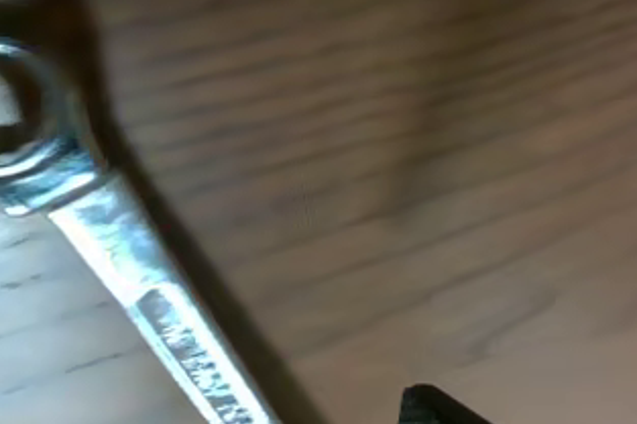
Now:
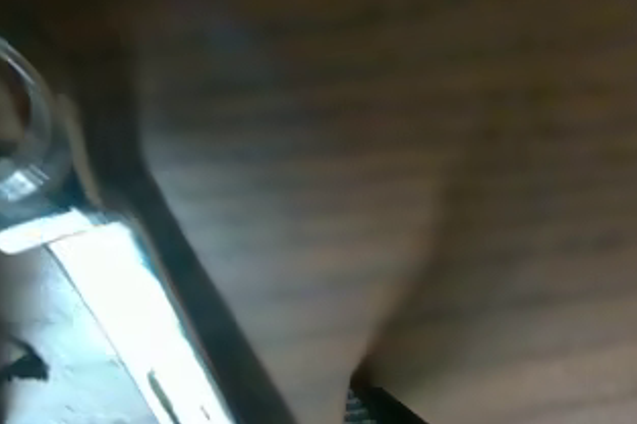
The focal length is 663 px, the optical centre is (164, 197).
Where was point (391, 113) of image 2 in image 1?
[314, 59]
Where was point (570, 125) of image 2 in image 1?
[450, 51]
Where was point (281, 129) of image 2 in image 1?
[229, 84]
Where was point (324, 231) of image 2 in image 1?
[270, 163]
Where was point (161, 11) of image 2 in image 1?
out of view
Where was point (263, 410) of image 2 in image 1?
[234, 323]
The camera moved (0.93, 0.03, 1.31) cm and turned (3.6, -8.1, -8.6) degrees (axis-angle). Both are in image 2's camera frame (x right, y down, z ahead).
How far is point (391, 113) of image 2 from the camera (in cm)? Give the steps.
Match in image 1: (314, 59)
Lens distortion: small
Without the rotation = (314, 59) rotated by (-3.6, 8.1, 8.6) degrees = (431, 129)
Parallax in x = 431 - 391 = 40 px
Pixels from centre = 431 - 164 = 267 px
Depth = (focal length * move right - pixels from centre * move ahead) / parallax = (663 * 0.93 - 267 * 1.31) / 40 = (616.59 - 349.77) / 40 = 266.82 / 40 = 6.7 cm
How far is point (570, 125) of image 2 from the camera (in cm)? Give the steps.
Match in image 1: (450, 51)
Lens distortion: small
Without the rotation = (450, 51) rotated by (-3.6, 8.1, 8.6) degrees = (583, 139)
Parallax in y = 139 - 125 = 14 px
Pixels from centre = 139 - 197 = -58 px
Depth = (focal length * move down - pixels from centre * move ahead) / parallax = (663 * 0.03 - (-58) * 1.31) / 14 = (19.89 - (-75.98)) / 14 = 95.87 / 14 = 6.8 cm
